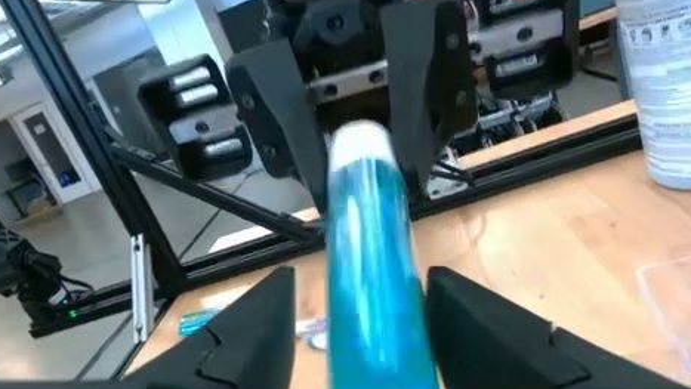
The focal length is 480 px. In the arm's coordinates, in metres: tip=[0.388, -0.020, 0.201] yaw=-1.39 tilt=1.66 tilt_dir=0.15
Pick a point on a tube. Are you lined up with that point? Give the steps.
Tube: pixel (375, 306)
Where the gripper would land if lowered vertically: (360, 284)
Gap right in the picture ~ 0.002 m
Gap up in the picture ~ -0.013 m
Picture right, in the arm's axes = (cos(yaw), sin(yaw)) = (cos(-1.39), sin(-1.39)) = (0.180, -0.984)
Picture up, in the arm's axes = (-sin(yaw), cos(yaw)) = (0.984, 0.180)
Move = gap right * picture right + gap up * picture up = 0.002 * (0.180, -0.984) + (-0.013) * (0.984, 0.180) = (-0.012, -0.004) m
Goal = tip + move = (0.388, -0.020) + (-0.012, -0.004) = (0.376, -0.024) m
Length of the move = sqrt((-0.012)**2 + (-0.004)**2) = 0.013 m
Lined up (within 0.02 m)? 0.013 < 0.02, so yes
